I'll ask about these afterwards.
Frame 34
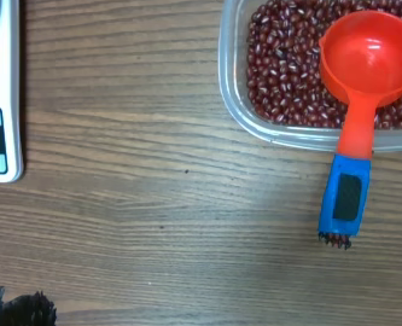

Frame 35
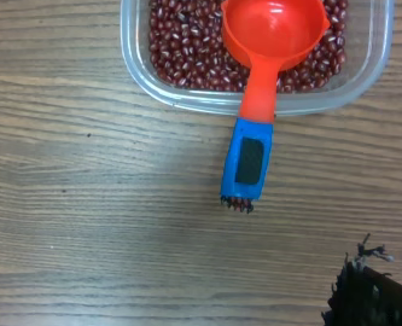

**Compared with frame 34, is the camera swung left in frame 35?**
no

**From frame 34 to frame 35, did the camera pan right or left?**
right

